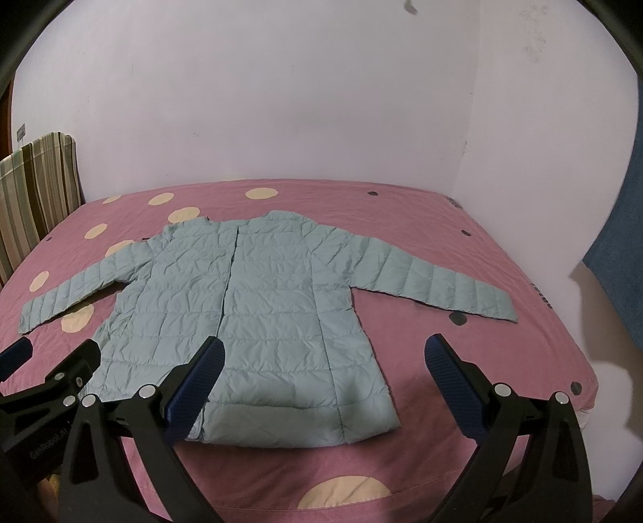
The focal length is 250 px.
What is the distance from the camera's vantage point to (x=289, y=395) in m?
0.28

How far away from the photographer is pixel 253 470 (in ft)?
0.67

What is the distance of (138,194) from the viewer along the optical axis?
811mm

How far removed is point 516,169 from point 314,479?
0.89 metres

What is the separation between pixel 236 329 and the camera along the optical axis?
0.36m

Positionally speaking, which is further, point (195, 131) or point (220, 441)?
point (195, 131)

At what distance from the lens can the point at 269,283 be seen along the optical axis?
444 mm

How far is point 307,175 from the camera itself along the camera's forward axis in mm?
887

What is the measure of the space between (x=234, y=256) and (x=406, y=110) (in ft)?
2.57

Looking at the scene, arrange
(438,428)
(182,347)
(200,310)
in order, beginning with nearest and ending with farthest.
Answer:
(438,428)
(182,347)
(200,310)

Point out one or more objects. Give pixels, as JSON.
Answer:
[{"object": "blue cloth", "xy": [619, 258]}]

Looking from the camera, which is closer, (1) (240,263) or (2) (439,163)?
(1) (240,263)

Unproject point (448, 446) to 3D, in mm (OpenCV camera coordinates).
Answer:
(155, 215, 226)

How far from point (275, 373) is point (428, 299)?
0.30 m

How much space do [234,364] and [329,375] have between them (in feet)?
0.43

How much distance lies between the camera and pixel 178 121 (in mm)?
705

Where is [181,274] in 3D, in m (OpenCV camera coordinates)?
(-0.286, 0.001, 0.443)

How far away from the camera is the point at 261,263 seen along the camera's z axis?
0.49m
